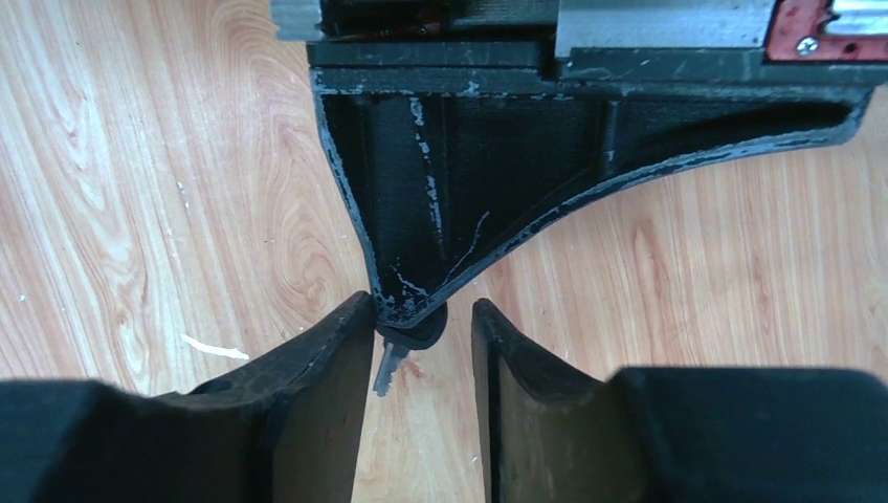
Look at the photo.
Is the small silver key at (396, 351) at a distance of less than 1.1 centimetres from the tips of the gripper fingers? No
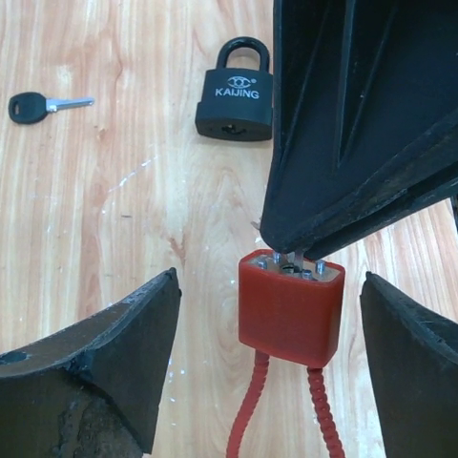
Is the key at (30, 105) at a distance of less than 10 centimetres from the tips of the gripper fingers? No
